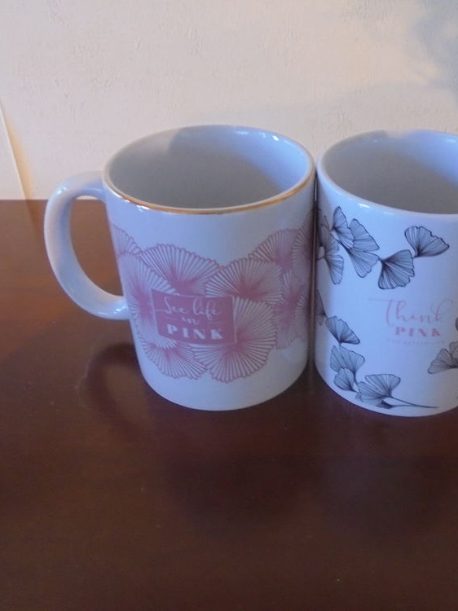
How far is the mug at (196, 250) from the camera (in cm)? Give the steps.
Endpoints: (186, 126), (188, 408)
Physical span ≈ 12.3 cm
Span in pixels = √((188 - 186)² + (408 - 126)²) = 282 px
Focal length ≈ 610 px
Depth = focal length × physical span / span in pixels = 610 × 12.3 / 282 = 26.6 cm
